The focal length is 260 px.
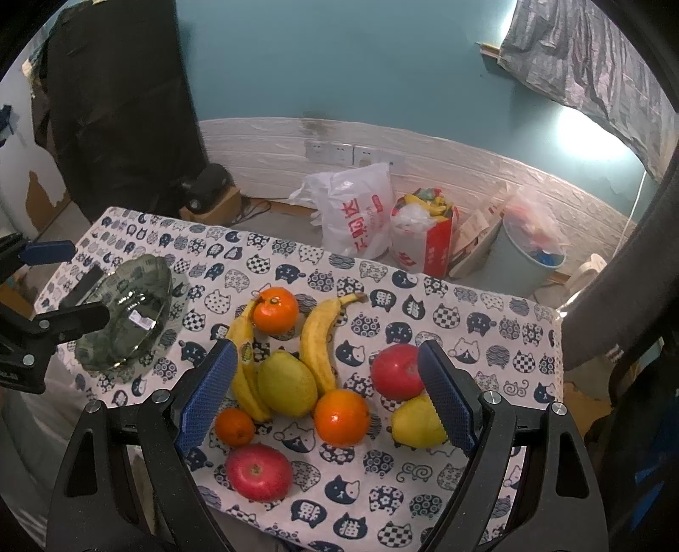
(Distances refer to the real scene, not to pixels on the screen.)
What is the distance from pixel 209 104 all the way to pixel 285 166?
1.389 ft

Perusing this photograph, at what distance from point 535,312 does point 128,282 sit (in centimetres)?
75.6

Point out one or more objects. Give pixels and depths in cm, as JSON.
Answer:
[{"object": "bin", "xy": [522, 259], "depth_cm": 56.3}]

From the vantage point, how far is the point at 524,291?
637mm

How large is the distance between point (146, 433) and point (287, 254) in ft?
1.253

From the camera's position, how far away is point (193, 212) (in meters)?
0.947

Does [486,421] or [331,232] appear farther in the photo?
[331,232]

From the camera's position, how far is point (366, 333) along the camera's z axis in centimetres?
35.9

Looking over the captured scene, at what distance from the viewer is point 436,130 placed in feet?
2.098

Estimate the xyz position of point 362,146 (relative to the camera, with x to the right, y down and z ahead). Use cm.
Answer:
(11.1, -41.4, 77.1)

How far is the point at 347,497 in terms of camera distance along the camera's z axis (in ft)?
0.689

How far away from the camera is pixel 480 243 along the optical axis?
709mm

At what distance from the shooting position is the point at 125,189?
0.682 m

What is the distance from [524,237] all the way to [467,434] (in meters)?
0.712

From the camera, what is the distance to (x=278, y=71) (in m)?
0.644

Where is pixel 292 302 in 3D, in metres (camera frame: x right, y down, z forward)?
(-0.046, 0.036, 0.337)

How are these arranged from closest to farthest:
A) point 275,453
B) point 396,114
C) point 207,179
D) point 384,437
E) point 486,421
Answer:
point 486,421 < point 275,453 < point 384,437 < point 396,114 < point 207,179
